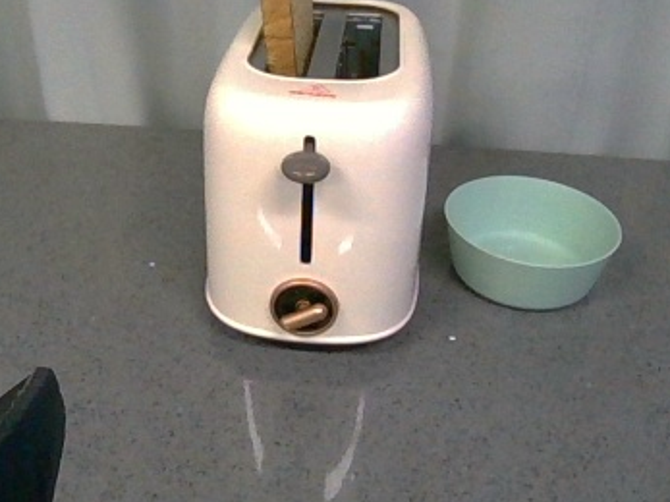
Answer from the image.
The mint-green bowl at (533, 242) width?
0.116m.
